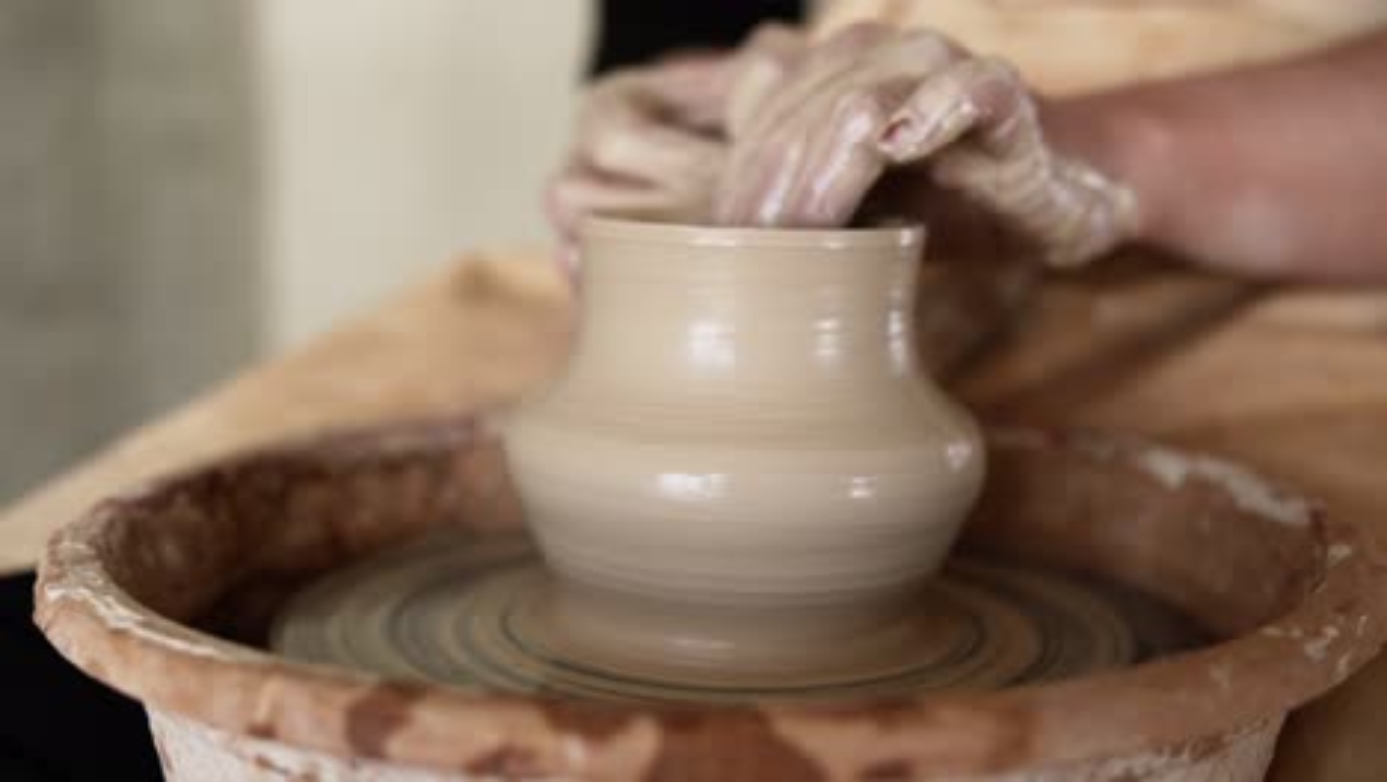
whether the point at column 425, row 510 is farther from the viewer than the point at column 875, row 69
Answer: yes
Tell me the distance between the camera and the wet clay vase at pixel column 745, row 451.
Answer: Estimated at 75.3 centimeters.
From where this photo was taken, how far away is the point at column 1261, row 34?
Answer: Approximately 104.4 centimeters.
